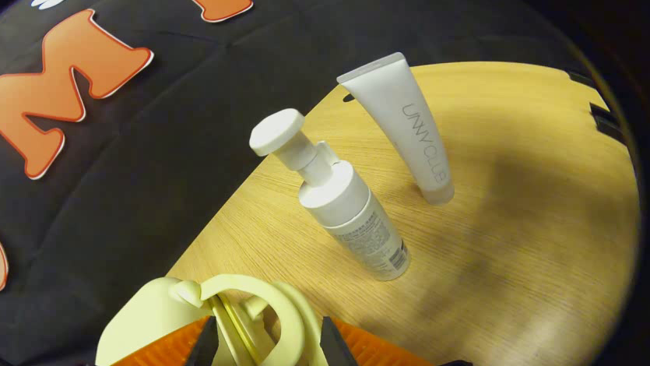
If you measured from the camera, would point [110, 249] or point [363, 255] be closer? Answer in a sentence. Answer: Between point [363, 255] and point [110, 249], the nearer to the camera turns out to be point [363, 255].
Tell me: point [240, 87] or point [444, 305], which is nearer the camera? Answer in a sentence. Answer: Between point [444, 305] and point [240, 87], the nearer to the camera turns out to be point [444, 305].
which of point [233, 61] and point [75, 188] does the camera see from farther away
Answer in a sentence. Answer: Out of point [233, 61] and point [75, 188], the one further from the camera is point [233, 61].
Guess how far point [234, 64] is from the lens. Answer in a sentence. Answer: The estimated depth of point [234, 64] from the camera is 51.7 cm.
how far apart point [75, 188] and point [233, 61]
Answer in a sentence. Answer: distance from point [75, 188] to point [233, 61] is roughly 49.5 cm
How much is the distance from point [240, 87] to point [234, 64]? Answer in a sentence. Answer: Between point [240, 87] and point [234, 64], the distance is 7.2 cm.
